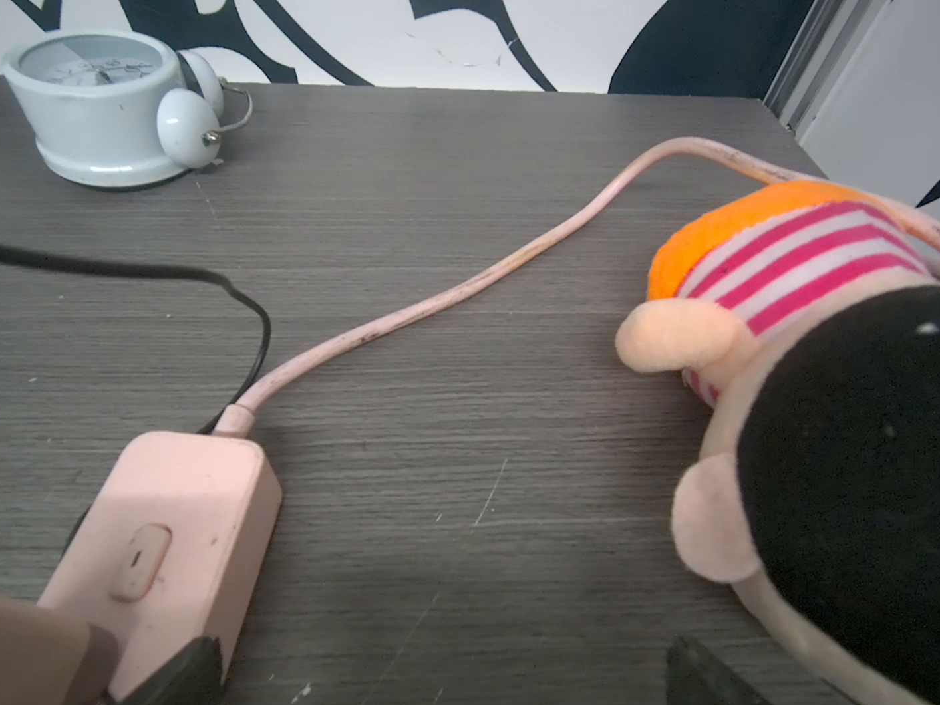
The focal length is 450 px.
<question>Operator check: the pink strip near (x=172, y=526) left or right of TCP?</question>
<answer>left</answer>
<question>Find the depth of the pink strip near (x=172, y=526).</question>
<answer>around 0.125 m</answer>
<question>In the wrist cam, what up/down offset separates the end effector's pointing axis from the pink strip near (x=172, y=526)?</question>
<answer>0.003 m up</answer>
